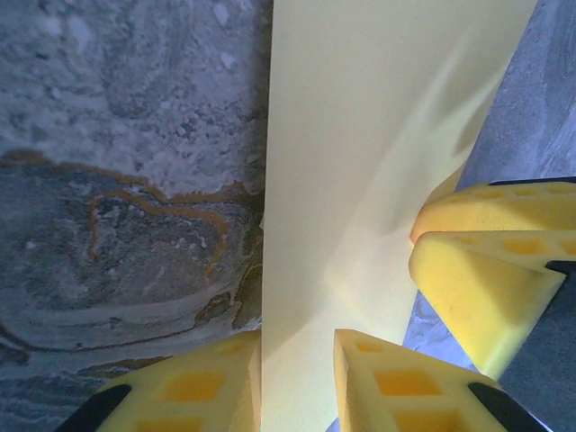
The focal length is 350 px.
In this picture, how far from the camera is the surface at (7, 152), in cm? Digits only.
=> 4.5
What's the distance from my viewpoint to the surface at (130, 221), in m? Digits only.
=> 0.060
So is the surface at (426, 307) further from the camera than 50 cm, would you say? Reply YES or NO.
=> NO.
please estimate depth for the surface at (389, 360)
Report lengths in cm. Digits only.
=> 7.1
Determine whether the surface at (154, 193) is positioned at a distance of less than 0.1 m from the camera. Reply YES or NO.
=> YES.
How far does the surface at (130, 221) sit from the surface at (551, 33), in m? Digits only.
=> 0.173
